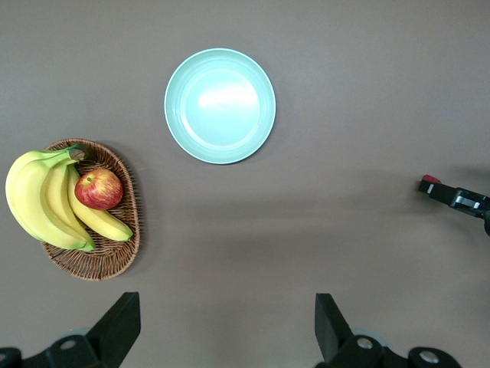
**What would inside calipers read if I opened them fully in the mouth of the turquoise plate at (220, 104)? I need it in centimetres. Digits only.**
18.7

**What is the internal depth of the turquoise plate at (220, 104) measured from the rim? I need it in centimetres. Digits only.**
1.7

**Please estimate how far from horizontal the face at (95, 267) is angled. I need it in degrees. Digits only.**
28

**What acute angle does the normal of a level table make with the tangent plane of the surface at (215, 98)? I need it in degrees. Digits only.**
89

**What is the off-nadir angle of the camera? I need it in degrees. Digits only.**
10

